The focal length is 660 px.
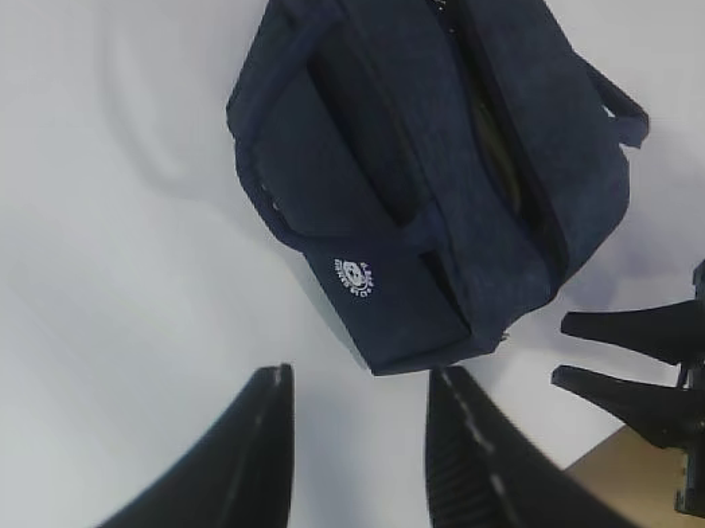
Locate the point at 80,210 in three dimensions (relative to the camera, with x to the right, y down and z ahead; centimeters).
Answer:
(-18.1, -3.6, 44.1)

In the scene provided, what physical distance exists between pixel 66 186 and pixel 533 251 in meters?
0.305

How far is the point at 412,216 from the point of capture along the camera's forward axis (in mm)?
314

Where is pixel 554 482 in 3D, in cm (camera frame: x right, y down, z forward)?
(2.5, 2.7, 8.3)

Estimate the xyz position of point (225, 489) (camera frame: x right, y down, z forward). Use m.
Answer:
(-0.015, 0.026, 0.078)

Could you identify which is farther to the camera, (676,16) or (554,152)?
(676,16)

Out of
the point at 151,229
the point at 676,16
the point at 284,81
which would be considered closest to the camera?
the point at 284,81

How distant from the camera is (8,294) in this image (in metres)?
0.418

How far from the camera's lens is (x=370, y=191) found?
12.87 inches

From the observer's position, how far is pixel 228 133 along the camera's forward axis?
1.566ft

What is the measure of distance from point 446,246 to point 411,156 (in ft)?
0.150

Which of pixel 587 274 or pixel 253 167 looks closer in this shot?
pixel 253 167

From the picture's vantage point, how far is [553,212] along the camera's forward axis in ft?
1.107

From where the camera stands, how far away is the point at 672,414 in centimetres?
34.6

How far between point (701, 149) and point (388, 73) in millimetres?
417

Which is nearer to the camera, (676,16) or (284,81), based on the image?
(284,81)

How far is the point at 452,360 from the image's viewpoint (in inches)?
14.65

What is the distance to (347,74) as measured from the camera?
0.309m

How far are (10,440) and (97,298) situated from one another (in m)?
0.096

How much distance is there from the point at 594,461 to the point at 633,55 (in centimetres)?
35.7

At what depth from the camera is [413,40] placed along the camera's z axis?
30.7 centimetres

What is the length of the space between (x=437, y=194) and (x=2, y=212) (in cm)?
29.4

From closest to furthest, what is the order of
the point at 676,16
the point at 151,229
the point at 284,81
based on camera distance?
the point at 284,81, the point at 151,229, the point at 676,16
